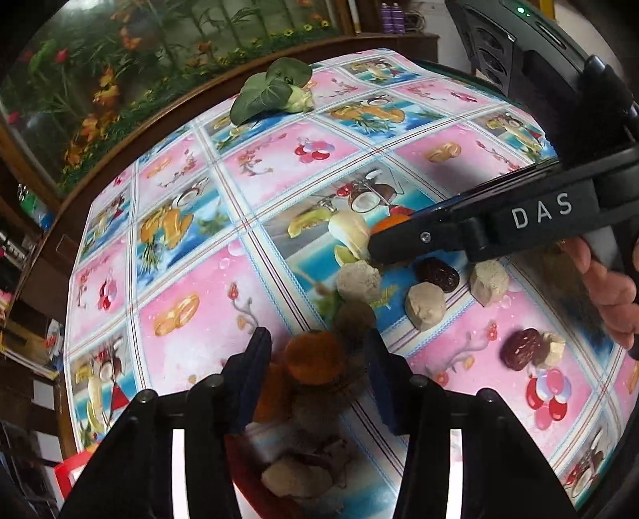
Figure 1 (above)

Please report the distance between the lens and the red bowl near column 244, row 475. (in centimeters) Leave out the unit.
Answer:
10.4
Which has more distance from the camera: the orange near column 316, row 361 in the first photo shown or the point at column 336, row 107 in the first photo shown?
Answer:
point at column 336, row 107 in the first photo shown
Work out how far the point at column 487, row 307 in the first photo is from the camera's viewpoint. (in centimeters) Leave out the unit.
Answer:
12.7
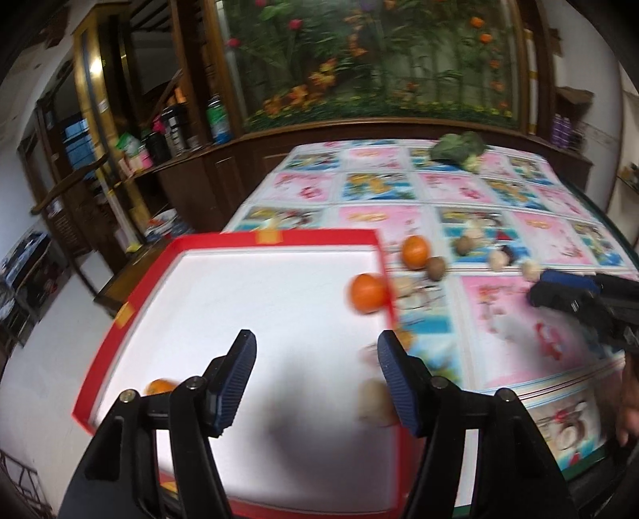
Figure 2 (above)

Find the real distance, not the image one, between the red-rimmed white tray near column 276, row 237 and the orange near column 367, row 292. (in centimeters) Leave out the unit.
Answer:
13.4
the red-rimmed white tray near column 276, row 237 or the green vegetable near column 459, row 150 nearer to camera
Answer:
red-rimmed white tray
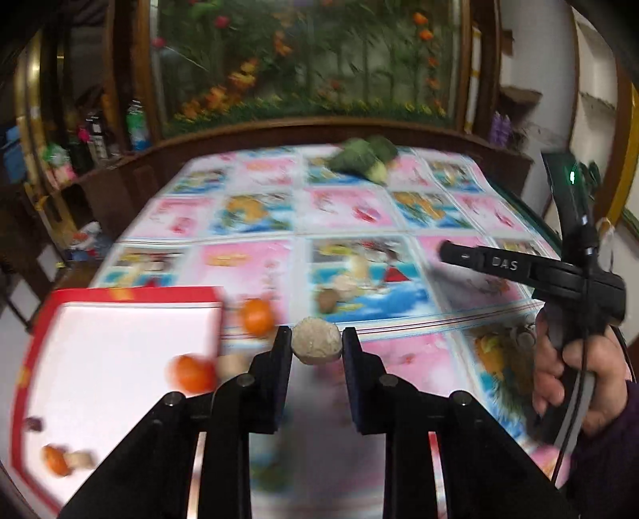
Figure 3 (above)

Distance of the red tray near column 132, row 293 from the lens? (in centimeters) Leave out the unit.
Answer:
20.7
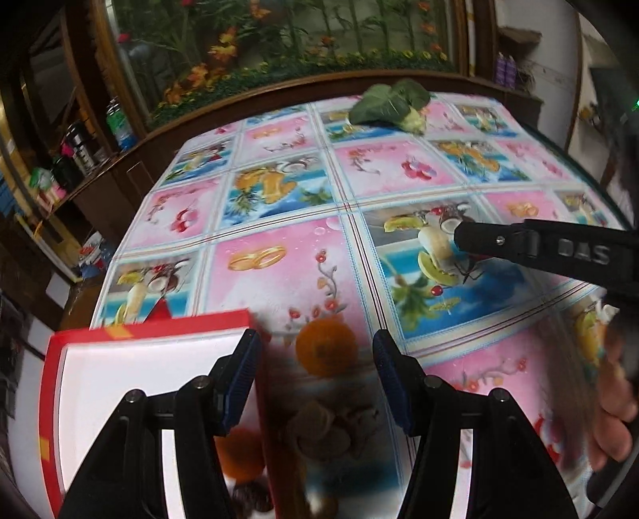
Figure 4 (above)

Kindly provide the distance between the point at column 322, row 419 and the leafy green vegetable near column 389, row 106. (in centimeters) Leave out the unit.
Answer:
39.9
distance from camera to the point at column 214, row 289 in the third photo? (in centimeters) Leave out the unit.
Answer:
21.3
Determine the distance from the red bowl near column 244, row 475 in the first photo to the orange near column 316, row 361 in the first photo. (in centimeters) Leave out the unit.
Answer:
9.0
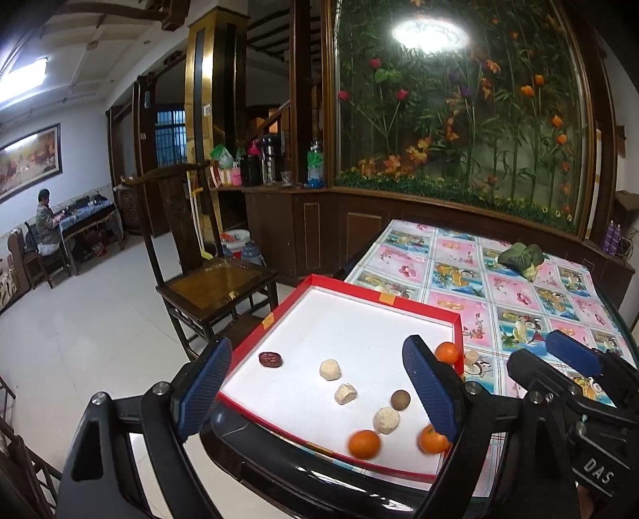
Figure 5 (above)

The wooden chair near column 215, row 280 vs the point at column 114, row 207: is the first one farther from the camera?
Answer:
No
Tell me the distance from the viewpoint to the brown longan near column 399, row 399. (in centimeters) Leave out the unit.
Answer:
22.6
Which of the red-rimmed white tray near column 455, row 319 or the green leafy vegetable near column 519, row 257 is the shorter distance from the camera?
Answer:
red-rimmed white tray
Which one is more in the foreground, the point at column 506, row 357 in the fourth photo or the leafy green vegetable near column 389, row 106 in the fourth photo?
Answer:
point at column 506, row 357 in the fourth photo
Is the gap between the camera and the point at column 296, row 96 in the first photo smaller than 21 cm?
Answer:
No
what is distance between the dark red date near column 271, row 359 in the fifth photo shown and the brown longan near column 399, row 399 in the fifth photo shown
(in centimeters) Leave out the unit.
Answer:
15.3
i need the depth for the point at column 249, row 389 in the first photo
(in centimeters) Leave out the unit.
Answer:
8.2
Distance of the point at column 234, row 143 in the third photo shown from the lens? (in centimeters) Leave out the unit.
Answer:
111.2
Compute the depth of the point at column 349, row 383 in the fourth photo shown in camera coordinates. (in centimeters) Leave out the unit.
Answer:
13.6
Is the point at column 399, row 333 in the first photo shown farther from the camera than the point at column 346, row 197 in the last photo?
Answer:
No
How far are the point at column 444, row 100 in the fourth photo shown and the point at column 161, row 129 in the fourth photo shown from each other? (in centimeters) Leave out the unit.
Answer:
123.5
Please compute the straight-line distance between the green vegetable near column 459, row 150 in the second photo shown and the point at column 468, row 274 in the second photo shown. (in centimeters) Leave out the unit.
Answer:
35.4
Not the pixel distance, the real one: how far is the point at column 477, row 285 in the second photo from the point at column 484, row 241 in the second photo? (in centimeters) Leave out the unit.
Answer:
8.6
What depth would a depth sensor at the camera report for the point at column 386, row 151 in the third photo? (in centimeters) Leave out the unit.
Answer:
43.6
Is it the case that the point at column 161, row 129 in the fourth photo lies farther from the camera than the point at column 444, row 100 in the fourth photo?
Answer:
Yes
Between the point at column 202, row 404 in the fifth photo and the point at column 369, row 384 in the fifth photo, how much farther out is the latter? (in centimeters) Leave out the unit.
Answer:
18.6
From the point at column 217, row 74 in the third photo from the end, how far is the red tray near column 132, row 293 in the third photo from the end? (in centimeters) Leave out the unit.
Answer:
128.5
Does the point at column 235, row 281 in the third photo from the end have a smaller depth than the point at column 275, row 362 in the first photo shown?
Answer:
No
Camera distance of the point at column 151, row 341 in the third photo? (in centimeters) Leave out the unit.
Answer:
19.2
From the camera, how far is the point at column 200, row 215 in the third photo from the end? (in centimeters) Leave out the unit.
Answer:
36.7
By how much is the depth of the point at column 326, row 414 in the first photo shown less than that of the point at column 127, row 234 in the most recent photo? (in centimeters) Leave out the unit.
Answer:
305.0
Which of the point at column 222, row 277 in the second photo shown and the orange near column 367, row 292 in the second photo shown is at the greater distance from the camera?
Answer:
point at column 222, row 277 in the second photo shown
